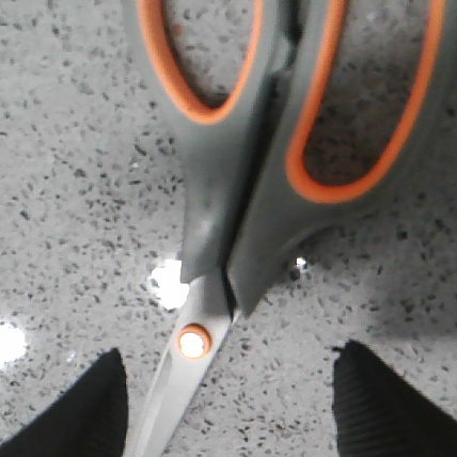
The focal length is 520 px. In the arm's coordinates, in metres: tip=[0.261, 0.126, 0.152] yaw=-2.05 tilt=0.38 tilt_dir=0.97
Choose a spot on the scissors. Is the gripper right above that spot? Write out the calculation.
Scissors: at (255, 202)
Spot straight below the gripper: (281, 318)
Error right in the picture ≈ -0.003 m
Error up in the picture ≈ 0.037 m
Picture right, in the arm's axes = (cos(yaw), sin(yaw)) = (cos(-2.05), sin(-2.05)) = (-0.461, -0.887)
Picture up, in the arm's axes = (-sin(yaw), cos(yaw)) = (0.887, -0.461)
Move = error right * picture right + error up * picture up = -0.003 * (-0.461, -0.887) + 0.037 * (0.887, -0.461) = (0.034, -0.014) m
Target = tip + move = (0.261, 0.126) + (0.034, -0.014) = (0.295, 0.112) m
Length of the move = sqrt(0.034^2 + (-0.014)^2) = 0.037 m
Lined up (within 0.02 m)? 0.037 >= 0.02, so no
